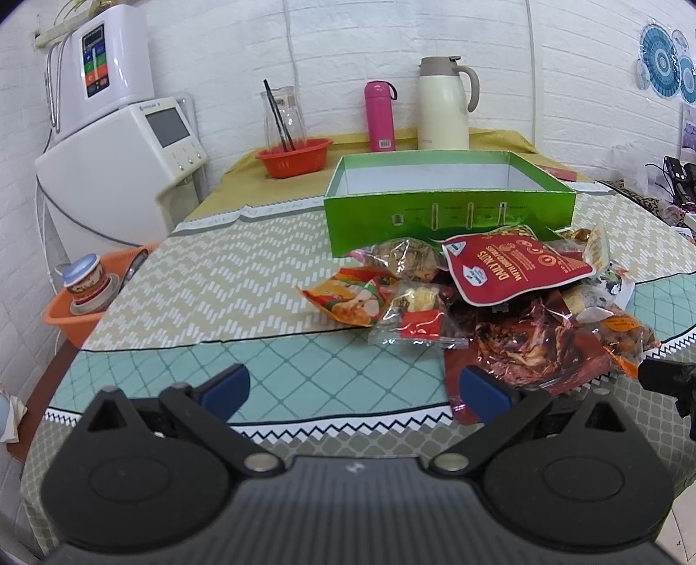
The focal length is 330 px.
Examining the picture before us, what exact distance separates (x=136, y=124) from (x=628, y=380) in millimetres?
857

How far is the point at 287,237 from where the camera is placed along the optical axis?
409 mm

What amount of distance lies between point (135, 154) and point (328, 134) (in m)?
0.49

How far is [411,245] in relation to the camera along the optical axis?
0.28 m

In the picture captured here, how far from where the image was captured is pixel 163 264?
1.306 feet

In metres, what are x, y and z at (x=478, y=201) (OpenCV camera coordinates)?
(0.120, -0.089, 0.302)

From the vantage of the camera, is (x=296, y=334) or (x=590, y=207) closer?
(x=296, y=334)

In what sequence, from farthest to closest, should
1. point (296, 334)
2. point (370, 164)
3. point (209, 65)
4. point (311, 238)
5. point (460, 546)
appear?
1. point (209, 65)
2. point (370, 164)
3. point (311, 238)
4. point (296, 334)
5. point (460, 546)

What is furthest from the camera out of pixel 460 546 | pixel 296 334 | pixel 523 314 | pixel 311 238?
pixel 311 238

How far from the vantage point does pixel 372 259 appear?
0.28 meters

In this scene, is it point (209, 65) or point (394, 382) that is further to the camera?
point (209, 65)

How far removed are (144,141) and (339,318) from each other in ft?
2.06

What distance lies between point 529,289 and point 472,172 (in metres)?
0.34

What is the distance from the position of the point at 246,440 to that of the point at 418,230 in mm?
291

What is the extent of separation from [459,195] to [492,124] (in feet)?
2.18

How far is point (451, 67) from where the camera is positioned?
599mm

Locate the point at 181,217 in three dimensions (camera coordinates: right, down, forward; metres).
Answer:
(-0.451, -0.180, 0.720)

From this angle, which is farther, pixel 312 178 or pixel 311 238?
pixel 312 178

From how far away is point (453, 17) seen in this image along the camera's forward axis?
0.60 m

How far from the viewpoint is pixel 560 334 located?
18.1 centimetres

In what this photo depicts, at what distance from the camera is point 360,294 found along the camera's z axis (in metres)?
0.25

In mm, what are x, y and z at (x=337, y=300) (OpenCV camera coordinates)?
(-16, 9, 244)

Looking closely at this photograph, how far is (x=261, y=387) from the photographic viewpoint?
0.704 ft
